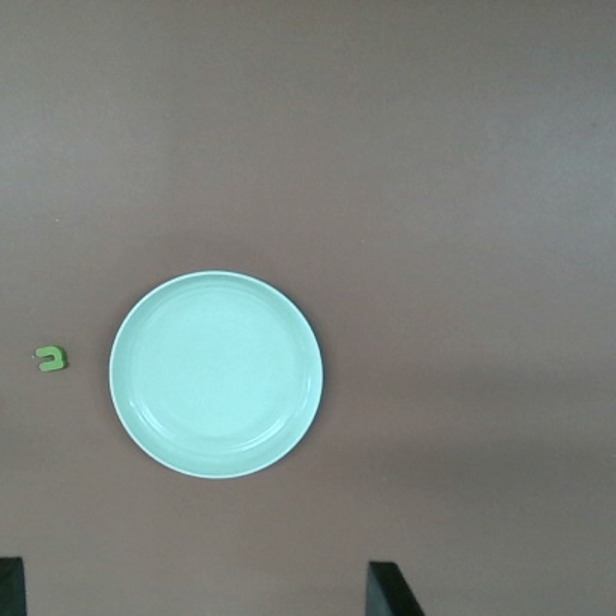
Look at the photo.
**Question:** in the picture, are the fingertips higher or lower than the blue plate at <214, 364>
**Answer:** lower

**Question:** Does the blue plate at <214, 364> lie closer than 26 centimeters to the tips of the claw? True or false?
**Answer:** false

